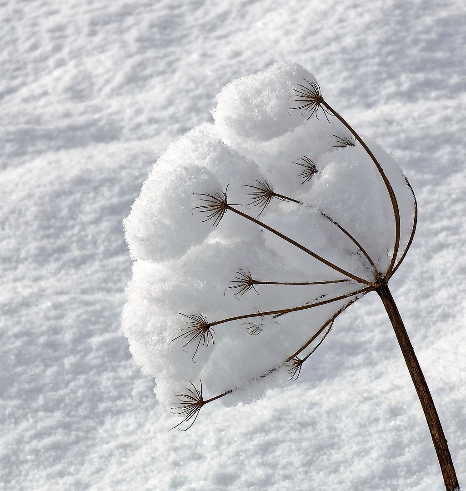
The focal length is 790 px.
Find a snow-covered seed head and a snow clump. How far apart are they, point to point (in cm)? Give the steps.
Snow-covered seed head: at (189, 405), depth: about 28.6 cm
Snow clump: at (245, 249), depth: about 28.9 cm
Gap across the image: about 6.0 cm
Depth gap = 28.9 - 28.6 = 0.3 cm
Total distance = sqrt(gap across the image^2 + depth gap^2) = sqrt(6.0^2 + 0.3^2) = 6.0 cm
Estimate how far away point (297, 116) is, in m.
0.289
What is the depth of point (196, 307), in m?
0.286
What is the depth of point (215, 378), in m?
0.289
